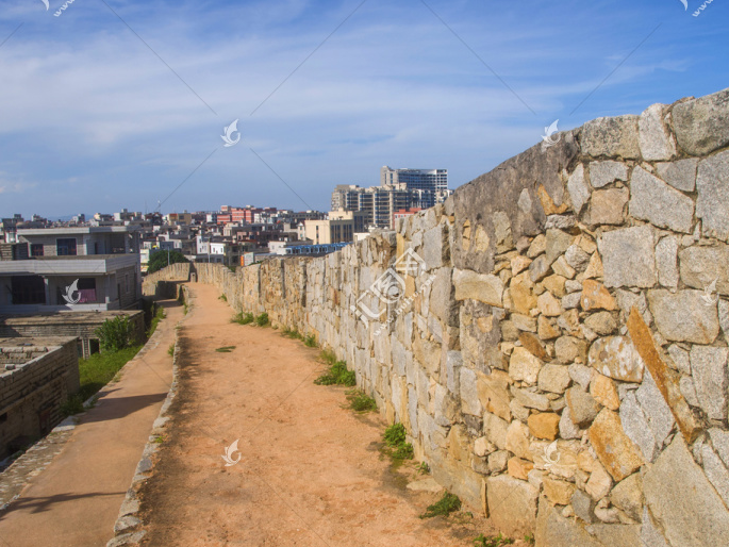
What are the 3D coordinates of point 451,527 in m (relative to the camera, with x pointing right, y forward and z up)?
(0.64, 4.40, -1.86)

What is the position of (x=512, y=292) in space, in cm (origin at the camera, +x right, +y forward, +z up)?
(100, 406, -13)

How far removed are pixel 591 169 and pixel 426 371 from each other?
9.47ft

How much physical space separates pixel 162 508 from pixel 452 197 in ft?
11.6

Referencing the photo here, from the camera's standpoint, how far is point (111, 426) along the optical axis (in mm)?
10174

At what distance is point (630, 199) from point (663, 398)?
0.97 meters

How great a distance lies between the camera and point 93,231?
1528 inches

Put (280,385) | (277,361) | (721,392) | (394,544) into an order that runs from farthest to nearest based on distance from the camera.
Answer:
1. (277,361)
2. (280,385)
3. (394,544)
4. (721,392)

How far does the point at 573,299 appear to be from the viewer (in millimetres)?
3385

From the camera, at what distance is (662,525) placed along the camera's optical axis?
272cm

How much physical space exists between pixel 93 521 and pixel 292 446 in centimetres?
222

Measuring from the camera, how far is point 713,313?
246 cm

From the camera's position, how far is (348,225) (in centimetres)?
5641

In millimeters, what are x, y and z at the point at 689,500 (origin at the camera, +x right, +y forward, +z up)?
(1414, 2566, -990)

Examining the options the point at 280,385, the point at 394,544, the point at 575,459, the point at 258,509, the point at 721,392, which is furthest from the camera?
the point at 280,385

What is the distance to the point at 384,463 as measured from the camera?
5.90m

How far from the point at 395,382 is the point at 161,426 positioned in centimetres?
302

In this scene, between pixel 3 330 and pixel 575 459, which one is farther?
pixel 3 330

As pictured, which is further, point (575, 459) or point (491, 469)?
point (491, 469)

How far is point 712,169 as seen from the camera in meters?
2.47

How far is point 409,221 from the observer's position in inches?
253

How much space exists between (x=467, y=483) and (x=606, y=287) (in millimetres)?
2205
